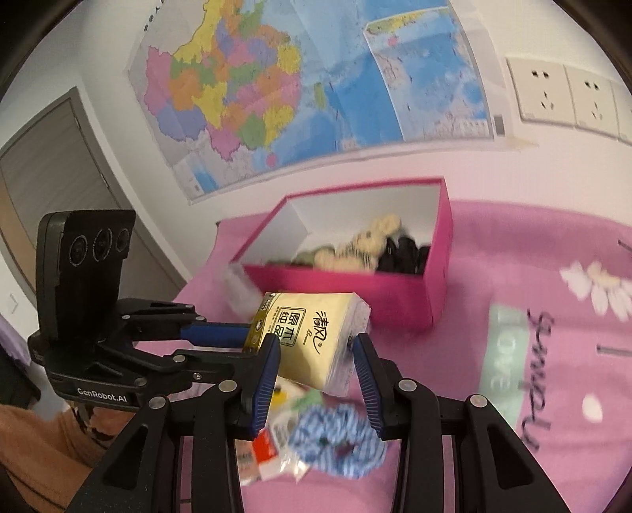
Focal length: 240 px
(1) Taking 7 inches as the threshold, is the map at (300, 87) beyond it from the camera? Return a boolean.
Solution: true
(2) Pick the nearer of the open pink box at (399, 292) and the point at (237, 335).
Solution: point at (237, 335)
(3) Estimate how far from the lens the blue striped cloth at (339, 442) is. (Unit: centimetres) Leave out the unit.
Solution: 16.5
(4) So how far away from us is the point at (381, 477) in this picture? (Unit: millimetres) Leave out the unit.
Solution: 151
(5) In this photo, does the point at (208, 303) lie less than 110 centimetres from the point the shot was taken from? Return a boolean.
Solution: true
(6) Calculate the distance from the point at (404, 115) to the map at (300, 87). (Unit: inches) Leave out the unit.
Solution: 6.7
